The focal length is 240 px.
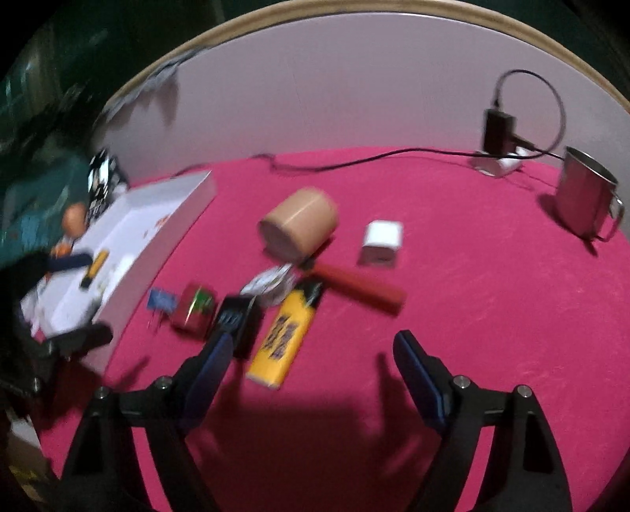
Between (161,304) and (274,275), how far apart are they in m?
0.100

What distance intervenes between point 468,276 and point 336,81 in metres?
0.351

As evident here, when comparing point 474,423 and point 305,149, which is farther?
point 305,149

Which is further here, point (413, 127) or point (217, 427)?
point (413, 127)

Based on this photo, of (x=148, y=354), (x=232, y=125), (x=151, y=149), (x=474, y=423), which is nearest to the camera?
(x=474, y=423)

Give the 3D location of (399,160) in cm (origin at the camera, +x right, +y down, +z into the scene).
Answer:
(13.1, -15.8, 32.4)

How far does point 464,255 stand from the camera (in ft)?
0.592

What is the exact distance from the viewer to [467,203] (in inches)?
8.96

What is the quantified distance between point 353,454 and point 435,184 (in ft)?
0.958

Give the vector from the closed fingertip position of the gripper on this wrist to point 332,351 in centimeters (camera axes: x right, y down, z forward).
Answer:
(1.2, 1.8, 1.9)

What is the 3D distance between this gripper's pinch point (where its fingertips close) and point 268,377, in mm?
39

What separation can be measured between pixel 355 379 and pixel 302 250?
10.1 cm

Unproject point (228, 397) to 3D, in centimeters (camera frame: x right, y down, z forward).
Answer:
(-5.5, 8.6, 13.6)

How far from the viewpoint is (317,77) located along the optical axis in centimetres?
30.9

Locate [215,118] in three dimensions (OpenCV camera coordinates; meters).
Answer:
(-0.190, -0.289, 0.384)

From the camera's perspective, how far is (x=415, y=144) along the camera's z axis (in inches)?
14.11

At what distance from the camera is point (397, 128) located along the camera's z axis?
0.348 m

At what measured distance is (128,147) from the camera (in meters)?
0.443

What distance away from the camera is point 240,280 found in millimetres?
208

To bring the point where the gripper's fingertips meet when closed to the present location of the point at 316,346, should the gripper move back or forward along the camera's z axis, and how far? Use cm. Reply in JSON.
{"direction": "forward", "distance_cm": 2.4}

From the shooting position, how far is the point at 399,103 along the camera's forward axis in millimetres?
313

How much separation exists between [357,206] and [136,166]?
0.606 metres

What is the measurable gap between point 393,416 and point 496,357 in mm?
79

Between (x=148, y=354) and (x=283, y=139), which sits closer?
(x=148, y=354)

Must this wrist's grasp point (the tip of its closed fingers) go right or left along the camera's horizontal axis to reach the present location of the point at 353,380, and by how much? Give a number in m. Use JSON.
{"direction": "right", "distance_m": 0.023}

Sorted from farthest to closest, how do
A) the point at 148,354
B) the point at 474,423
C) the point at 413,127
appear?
the point at 413,127 → the point at 148,354 → the point at 474,423

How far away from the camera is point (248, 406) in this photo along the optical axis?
5.11 inches
